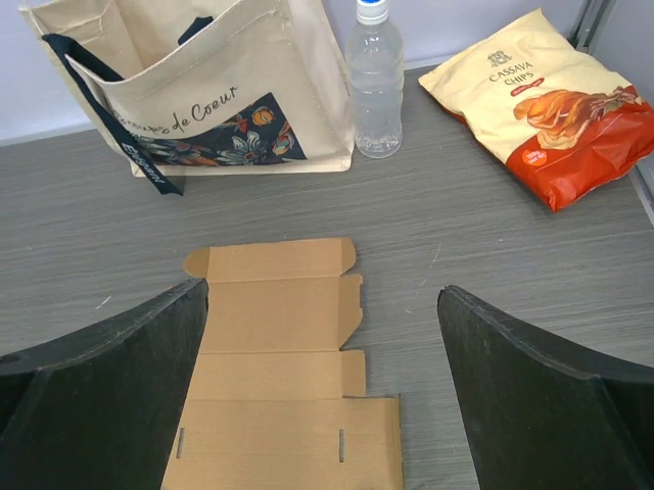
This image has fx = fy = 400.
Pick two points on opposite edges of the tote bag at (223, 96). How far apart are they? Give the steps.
Actual size ~ 32.6 cm
Endpoints: (75, 96), (347, 96)
Size in pixels = 347 - 75 = 272 px
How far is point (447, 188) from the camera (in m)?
0.507
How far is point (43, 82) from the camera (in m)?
0.634
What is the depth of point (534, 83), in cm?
52.2
